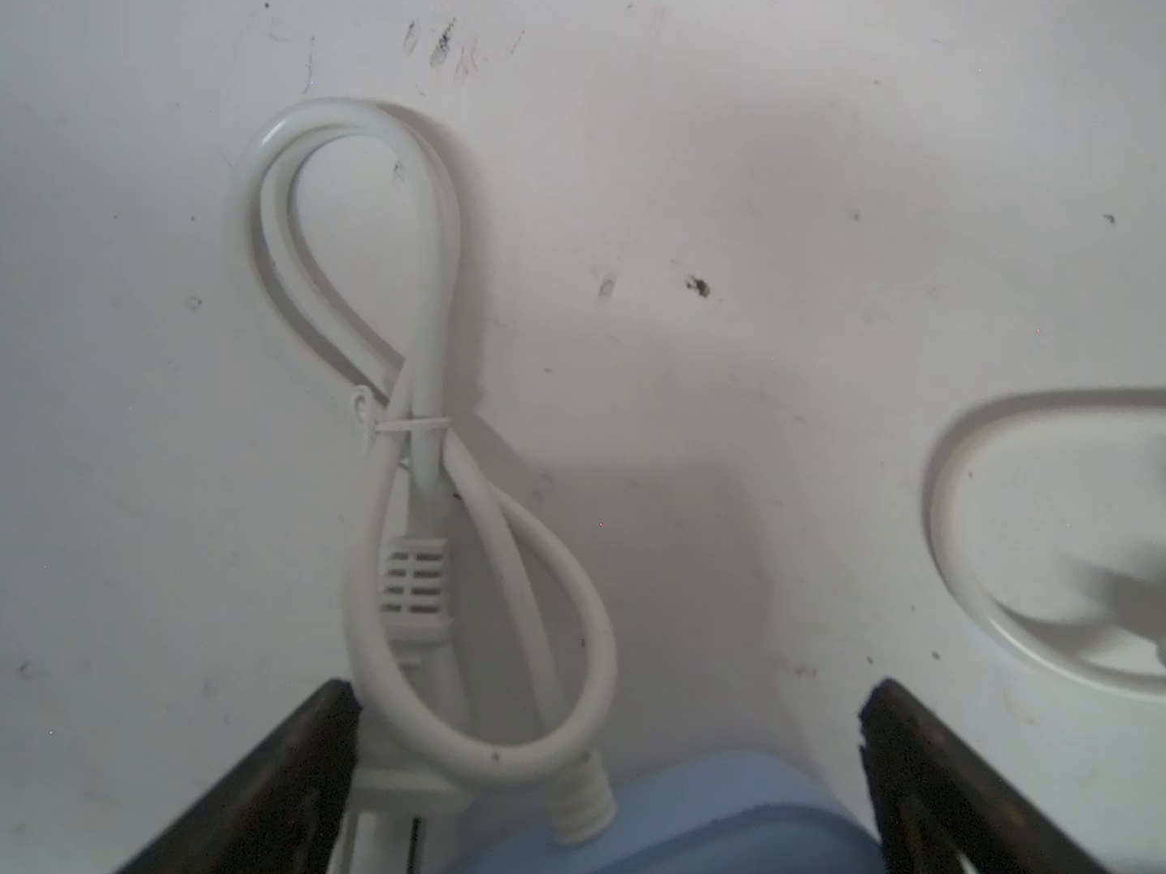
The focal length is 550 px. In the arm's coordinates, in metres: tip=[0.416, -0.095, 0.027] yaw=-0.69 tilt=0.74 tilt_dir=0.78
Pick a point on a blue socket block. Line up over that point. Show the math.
Blue socket block: at (674, 841)
Where the gripper would land: (593, 688)
Offset right in the picture ≈ 0.012 m
Offset up in the picture ≈ -0.020 m
Picture right, in the arm's axes = (cos(yaw), sin(yaw)) = (cos(-0.69), sin(-0.69)) = (0.771, -0.637)
Picture up, in the arm's axes = (-sin(yaw), cos(yaw)) = (0.637, 0.771)
Move = offset right × picture right + offset up × picture up = 0.012 × (0.771, -0.637) + (-0.020) × (0.637, 0.771) = (-0.003, -0.023) m
New position = tip + move = (0.416, -0.095) + (-0.003, -0.023) = (0.413, -0.118) m
Distance to move = √((-0.003)² + (-0.023)²) = 0.023 m
Already lined up (within 0.02 m)? 0.023 ≥ 0.02, so no
